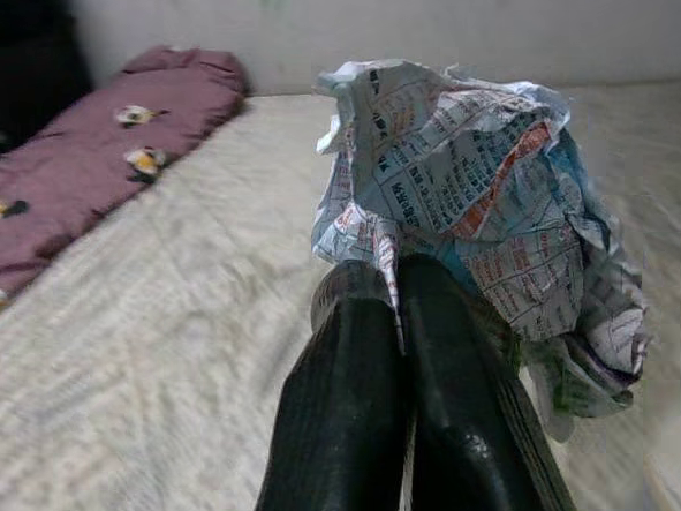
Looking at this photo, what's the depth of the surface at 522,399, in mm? 64 mm
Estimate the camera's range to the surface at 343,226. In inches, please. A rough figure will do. 5 in
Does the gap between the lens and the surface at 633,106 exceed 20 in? Yes
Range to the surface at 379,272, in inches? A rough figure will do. 4 in
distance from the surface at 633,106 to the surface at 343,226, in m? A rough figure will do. 1.07 m
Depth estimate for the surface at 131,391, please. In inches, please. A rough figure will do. 20 in
